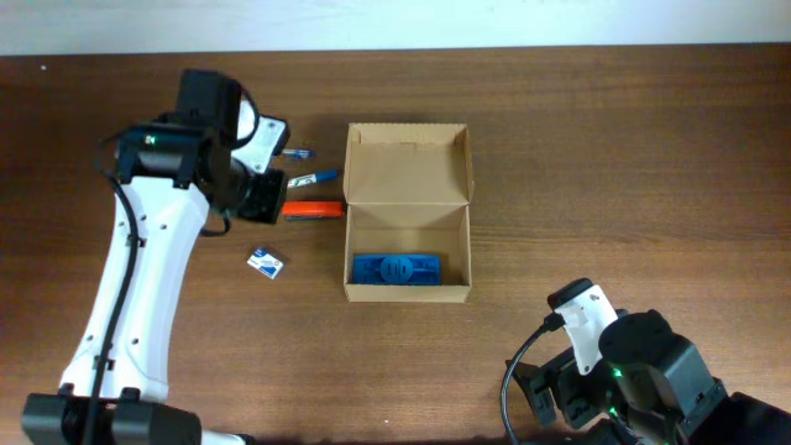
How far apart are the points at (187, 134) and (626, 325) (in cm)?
40.5
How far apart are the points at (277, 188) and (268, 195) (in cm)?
1.3
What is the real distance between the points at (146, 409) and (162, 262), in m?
0.113
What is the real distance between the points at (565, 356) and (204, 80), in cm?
44.8
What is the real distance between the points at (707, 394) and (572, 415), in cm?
14.5
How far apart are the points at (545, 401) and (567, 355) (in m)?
0.050
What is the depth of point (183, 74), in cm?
55.8
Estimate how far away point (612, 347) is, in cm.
44.9
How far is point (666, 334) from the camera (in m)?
0.431
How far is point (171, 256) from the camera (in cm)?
45.8
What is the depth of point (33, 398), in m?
0.398
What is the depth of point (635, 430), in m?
0.489
